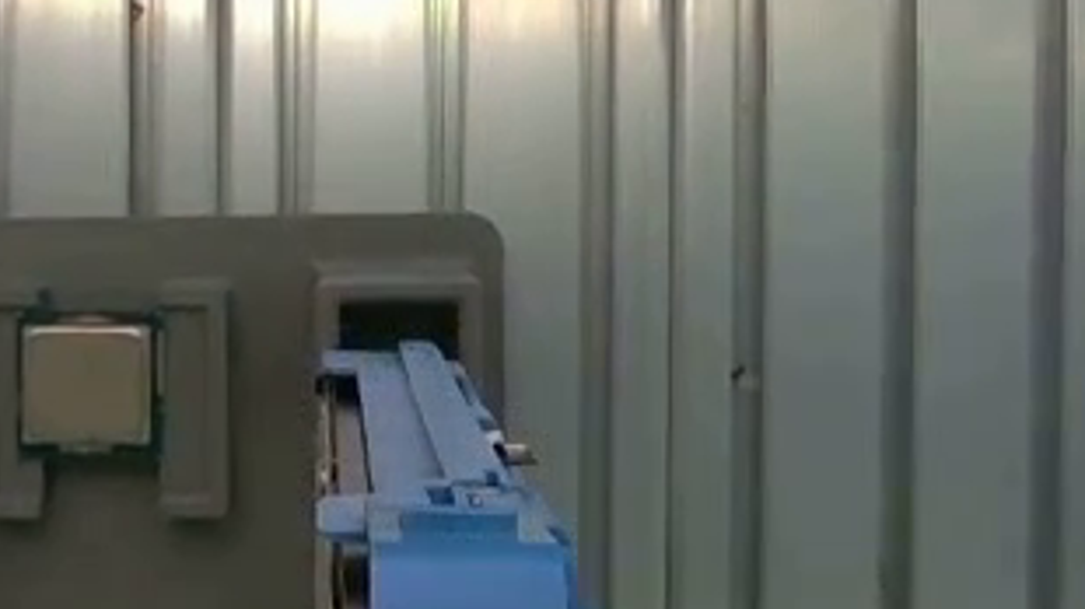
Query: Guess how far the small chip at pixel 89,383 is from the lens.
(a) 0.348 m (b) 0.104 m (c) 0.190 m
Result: a
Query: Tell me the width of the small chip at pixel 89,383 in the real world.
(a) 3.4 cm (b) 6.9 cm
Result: a
